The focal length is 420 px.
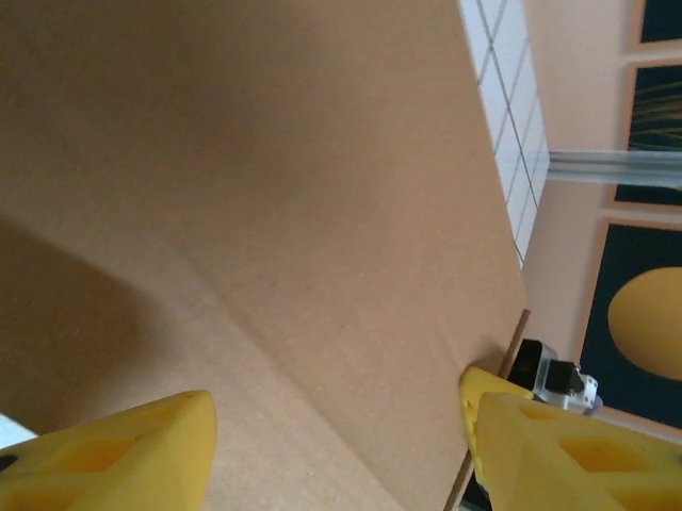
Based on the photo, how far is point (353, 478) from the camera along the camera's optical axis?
17.0 cm

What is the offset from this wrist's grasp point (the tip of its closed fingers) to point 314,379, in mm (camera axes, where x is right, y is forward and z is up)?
(-10, 54, -8)

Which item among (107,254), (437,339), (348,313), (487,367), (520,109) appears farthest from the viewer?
(520,109)

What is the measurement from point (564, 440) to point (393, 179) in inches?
4.68

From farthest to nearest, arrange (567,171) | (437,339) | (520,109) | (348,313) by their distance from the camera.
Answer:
(567,171), (520,109), (437,339), (348,313)

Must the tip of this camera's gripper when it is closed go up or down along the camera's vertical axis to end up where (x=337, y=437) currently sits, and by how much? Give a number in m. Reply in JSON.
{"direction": "down", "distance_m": 0.034}

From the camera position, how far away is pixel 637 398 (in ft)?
2.084

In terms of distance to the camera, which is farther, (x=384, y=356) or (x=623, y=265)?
(x=623, y=265)

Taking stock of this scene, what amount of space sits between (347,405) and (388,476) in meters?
0.053

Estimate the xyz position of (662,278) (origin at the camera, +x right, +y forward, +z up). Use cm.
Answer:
(52.1, 67.3, -3.3)

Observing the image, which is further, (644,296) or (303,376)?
(644,296)

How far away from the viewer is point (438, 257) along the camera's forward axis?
0.667 feet

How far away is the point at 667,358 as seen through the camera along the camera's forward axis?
636 millimetres

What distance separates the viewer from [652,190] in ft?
2.361

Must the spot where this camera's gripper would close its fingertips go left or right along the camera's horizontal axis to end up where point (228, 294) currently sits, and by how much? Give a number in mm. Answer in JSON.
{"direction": "left", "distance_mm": 32}

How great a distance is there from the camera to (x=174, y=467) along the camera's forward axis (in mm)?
72

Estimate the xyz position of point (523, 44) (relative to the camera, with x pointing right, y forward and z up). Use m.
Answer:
(0.221, 0.499, 0.256)

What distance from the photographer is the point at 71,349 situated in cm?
8.9

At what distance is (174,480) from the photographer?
7.3 centimetres

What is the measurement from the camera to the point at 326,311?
14.9 cm

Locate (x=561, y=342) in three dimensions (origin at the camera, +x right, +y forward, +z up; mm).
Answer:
(374, 704, -142)

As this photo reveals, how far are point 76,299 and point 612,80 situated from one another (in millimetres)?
708

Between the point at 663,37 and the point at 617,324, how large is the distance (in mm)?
417

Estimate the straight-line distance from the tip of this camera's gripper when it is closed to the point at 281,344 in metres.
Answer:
0.045

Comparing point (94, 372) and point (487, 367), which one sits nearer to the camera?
point (94, 372)

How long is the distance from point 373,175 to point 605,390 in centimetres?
68.5

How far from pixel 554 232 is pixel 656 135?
212mm
